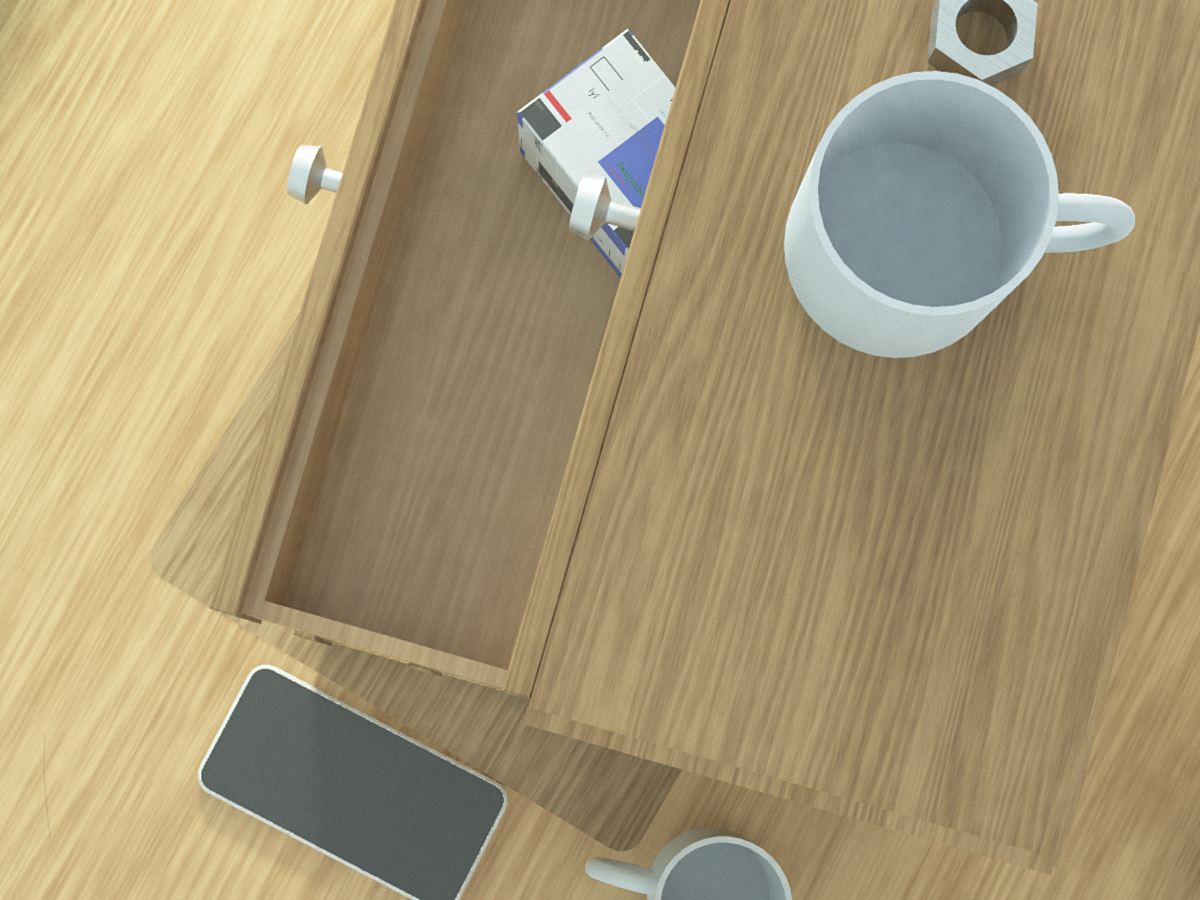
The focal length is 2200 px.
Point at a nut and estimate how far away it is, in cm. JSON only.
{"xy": [973, 63], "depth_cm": 86.2}
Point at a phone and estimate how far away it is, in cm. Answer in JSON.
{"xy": [352, 787], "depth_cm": 120.5}
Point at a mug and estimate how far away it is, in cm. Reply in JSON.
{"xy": [700, 870], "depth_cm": 120.7}
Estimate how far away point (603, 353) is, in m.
0.874
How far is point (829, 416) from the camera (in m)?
0.864
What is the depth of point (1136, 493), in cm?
86.2
